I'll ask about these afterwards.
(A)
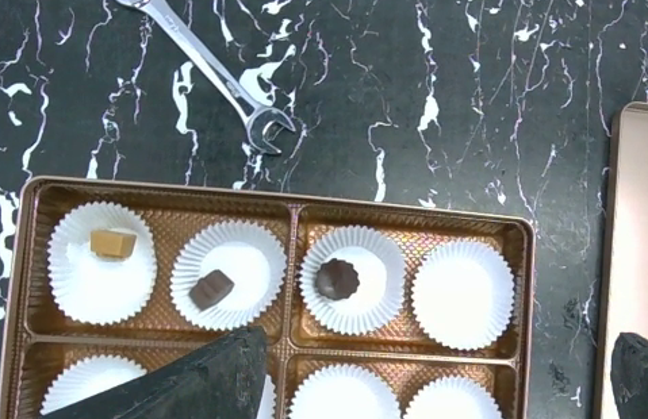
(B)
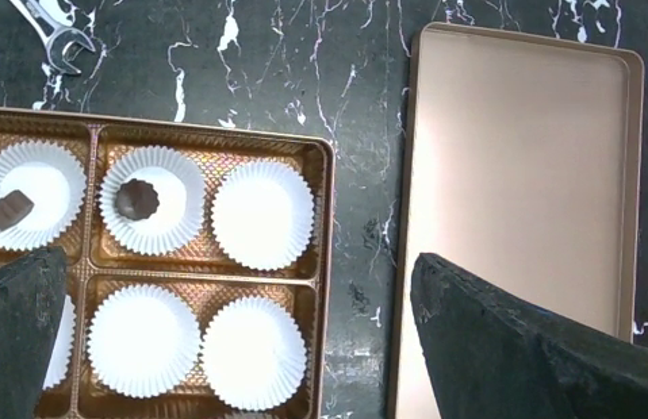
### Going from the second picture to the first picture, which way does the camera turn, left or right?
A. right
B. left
B.

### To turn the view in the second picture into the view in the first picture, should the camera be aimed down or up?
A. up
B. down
A.

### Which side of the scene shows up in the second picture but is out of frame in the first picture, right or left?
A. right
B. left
A.

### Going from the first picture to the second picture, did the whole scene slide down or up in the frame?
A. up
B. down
A.

